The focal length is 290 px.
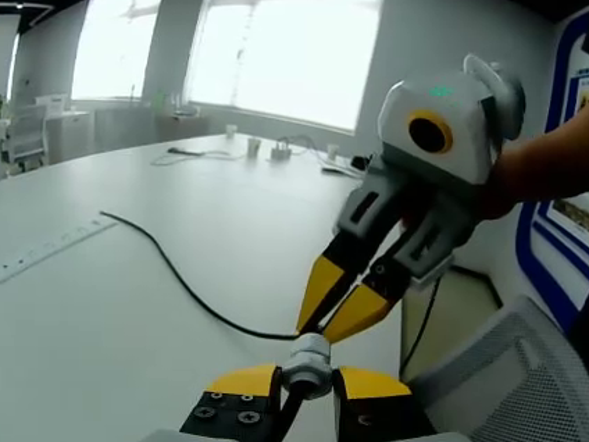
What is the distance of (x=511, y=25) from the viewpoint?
154.3 centimetres

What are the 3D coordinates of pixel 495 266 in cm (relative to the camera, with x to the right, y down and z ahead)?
(183.4, 39.3, 221.7)

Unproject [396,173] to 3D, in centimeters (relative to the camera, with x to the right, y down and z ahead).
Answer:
(7.0, -3.4, 19.3)

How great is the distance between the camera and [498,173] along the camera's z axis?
0.194 m

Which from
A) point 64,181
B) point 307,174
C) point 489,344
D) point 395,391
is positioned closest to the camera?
point 395,391

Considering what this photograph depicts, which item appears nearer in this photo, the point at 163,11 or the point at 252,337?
the point at 252,337

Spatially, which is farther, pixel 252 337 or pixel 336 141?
pixel 336 141

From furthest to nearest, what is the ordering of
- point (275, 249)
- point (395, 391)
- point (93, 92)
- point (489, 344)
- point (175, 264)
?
point (93, 92) > point (275, 249) > point (175, 264) > point (489, 344) > point (395, 391)

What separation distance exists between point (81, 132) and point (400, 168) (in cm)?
384.9

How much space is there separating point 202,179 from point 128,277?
22.21 inches

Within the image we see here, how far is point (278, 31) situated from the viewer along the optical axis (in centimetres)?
234.9

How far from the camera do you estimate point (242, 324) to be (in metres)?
0.364

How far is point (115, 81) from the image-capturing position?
311.5 cm

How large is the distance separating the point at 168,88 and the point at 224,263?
3.129 meters

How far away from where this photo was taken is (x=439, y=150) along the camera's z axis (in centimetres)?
14.8

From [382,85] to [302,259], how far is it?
6.890 ft

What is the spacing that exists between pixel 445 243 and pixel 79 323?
0.403 metres

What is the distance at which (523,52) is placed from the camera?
1.578 meters

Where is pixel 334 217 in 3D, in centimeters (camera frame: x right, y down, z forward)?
(11.0, -1.0, 81.6)

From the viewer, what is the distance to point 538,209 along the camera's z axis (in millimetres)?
1510

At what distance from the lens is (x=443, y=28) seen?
1.800 meters

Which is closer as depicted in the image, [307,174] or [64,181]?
[64,181]

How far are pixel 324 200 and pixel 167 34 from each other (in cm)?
316.8
